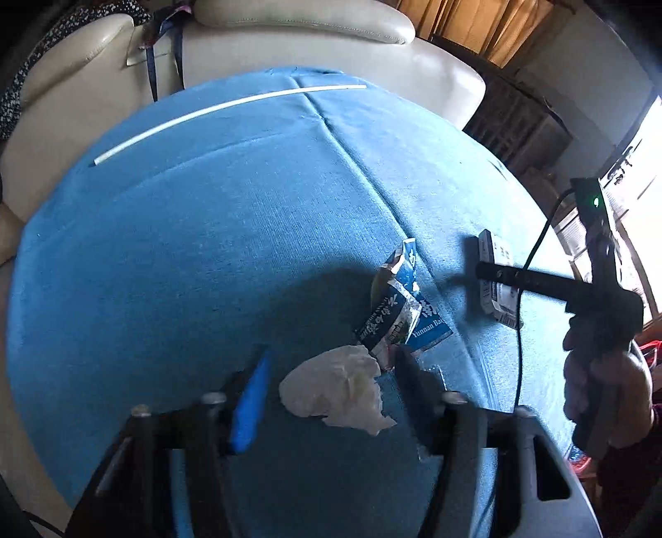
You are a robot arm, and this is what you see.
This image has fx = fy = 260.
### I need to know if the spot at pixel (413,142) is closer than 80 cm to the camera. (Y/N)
Y

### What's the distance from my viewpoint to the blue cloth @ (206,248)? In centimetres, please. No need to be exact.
18

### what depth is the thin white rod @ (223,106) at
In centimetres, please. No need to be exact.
29

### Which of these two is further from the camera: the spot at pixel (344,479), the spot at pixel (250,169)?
spot at pixel (250,169)

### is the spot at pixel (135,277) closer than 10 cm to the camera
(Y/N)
N

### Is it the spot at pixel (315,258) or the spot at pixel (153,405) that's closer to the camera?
spot at pixel (153,405)

